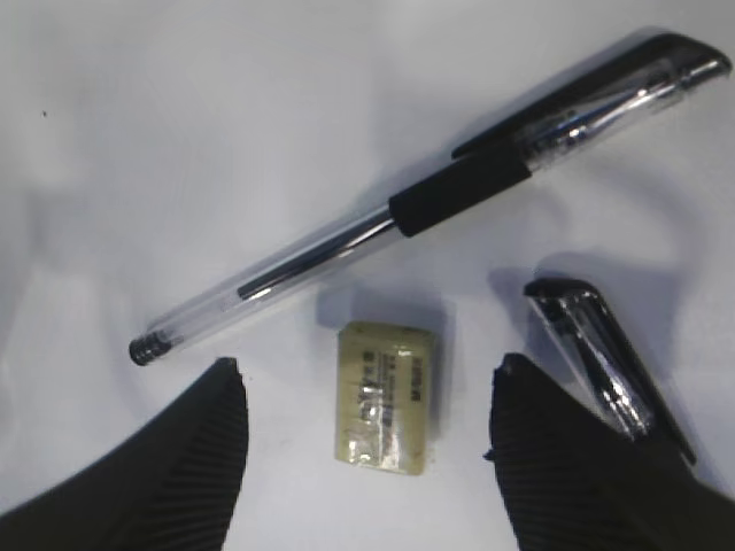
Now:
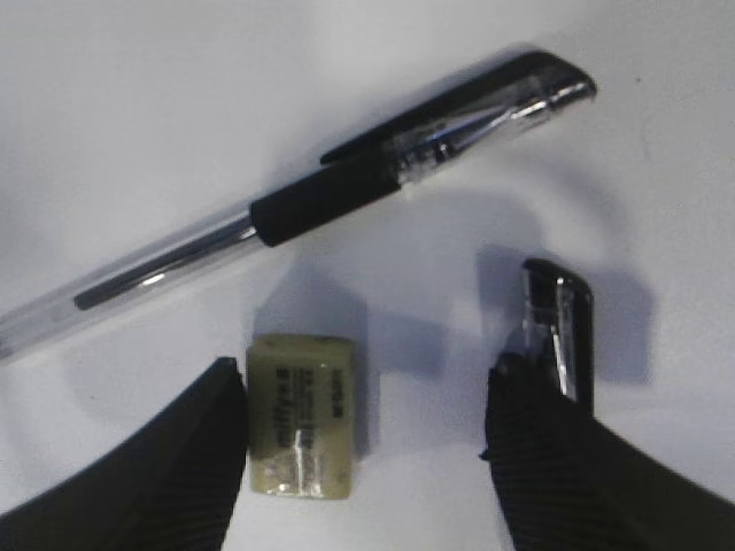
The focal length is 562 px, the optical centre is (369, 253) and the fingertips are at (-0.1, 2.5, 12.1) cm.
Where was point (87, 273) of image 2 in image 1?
[248, 267]
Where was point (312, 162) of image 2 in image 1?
[443, 158]
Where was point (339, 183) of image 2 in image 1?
[471, 174]
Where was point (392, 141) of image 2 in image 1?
[522, 131]
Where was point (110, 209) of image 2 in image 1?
[269, 209]
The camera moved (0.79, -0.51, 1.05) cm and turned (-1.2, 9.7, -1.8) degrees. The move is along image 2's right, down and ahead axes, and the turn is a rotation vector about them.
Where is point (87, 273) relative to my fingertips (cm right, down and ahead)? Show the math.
In image 1: (248, 267)
Lens distortion: small
With the camera's turn undone = (248, 267) rotated by (1.2, -9.7, 1.8) degrees = (143, 250)
Shift in x = 143 − 87 = 56 px
Pixels from centre = 143 − 369 = -226 px
Depth = (focal length × move right − pixels from centre × move ahead) ÷ shift = (562 × 0.79 − (-226) × 1.05) ÷ 56 = (443.98 − (-237.3)) ÷ 56 = 681.28 ÷ 56 = 12.2 cm
Right of the camera = (x − centre x) × depth ÷ focal length = (87 − 369) × 12.2 ÷ 562 = -6.1 cm
Down from the camera = (y − centre y) × depth ÷ focal length = (273 − 253) × 12.2 ÷ 562 = 0.4 cm
From the fingertips = (right, down, depth) − fingertips = (-6.1, 0.4, 12.2) − (-0.1, 2.5, 12.1) = (-6.0, -2.1, 0.1) cm
Would closing now pinch that exact spot? no
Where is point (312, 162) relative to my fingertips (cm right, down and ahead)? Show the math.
In image 1: (443, 158)
Lens distortion: small
With the camera's turn undone = (443, 158) rotated by (1.2, -9.7, 1.8) degrees = (351, 148)
Shift in x = 351 − 312 = 39 px
Pixels from centre = 351 − 369 = -18 px
Depth = (focal length × move right − pixels from centre × move ahead) ÷ shift = (562 × 0.79 − (-18) × 1.05) ÷ 39 = (443.98 − (-18.9)) ÷ 39 = 462.88 ÷ 39 = 11.9 cm
Right of the camera = (x − centre x) × depth ÷ focal length = (312 − 369) × 11.9 ÷ 562 = -1.2 cm
Down from the camera = (y − centre y) × depth ÷ focal length = (162 − 253) × 11.9 ÷ 562 = -1.9 cm
From the fingertips = (right, down, depth) − fingertips = (-1.2, -1.9, 11.9) − (-0.1, 2.5, 12.1) = (-1.1, -4.4, -0.2) cm
Would closing now pinch that exact spot? no
